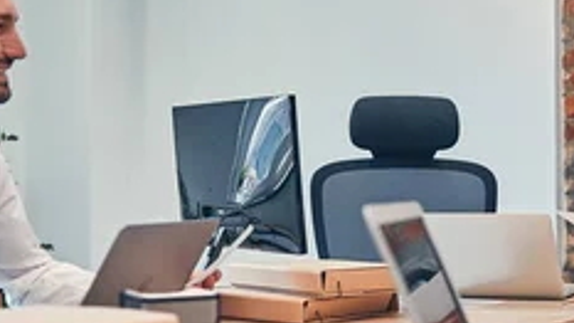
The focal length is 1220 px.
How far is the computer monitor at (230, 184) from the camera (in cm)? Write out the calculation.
Endpoints: (263, 95), (262, 249)
Real span ~ 27.9 cm
Apparent span = sqrt((263 - 262)**2 + (249 - 95)**2) = 154 px
Depth = focal length * real span / apparent span = 1220 * 27.9 / 154 = 221.0 cm
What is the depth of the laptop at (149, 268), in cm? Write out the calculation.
Endpoints: (81, 303), (218, 223)
Real span ~ 21.4 cm
Apparent span = sqrt((218 - 81)**2 + (303 - 223)**2) = 159 px
Depth = focal length * real span / apparent span = 1220 * 21.4 / 159 = 164.2 cm
